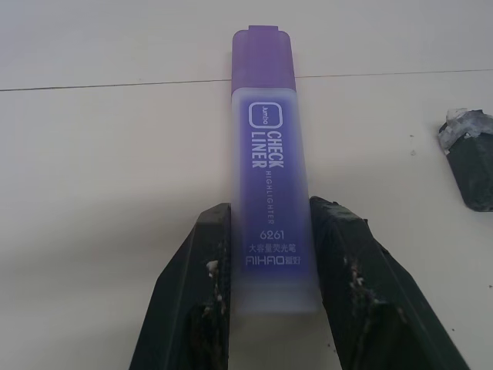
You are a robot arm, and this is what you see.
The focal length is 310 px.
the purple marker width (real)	2.2 centimeters
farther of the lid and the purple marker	the lid
